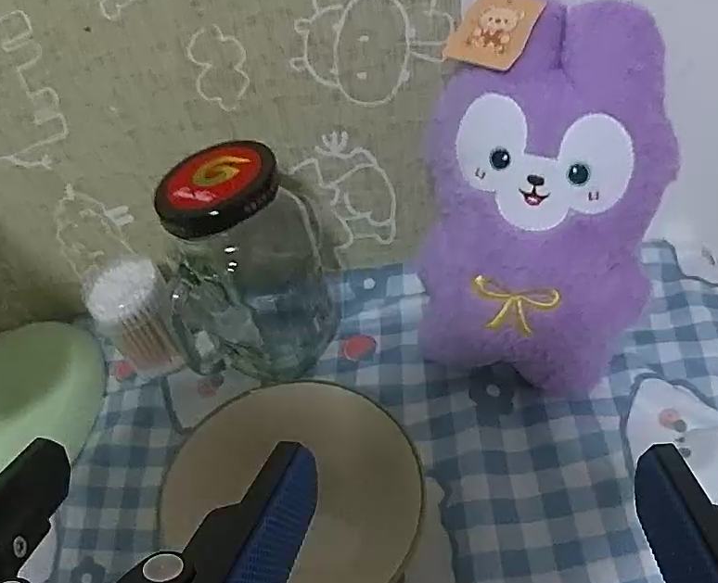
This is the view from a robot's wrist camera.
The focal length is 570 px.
Input: Which is closer: point x=159, y=342, the jar seen at x=255, y=283? Return JSON.
Output: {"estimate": "jar seen at x=255, y=283"}
Input: Point x=250, y=381 — depth? Report lengths in meters. Return JSON.
Output: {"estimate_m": 0.379}
Input: What is the distance between the camera and point x=250, y=405? Report lengths in meters. Return JSON.
Output: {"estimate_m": 0.280}
Input: Looking at this photo, is point x=566, y=95 or point x=637, y=335 farther from where the picture was taken? Return JSON.
Output: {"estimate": "point x=637, y=335"}
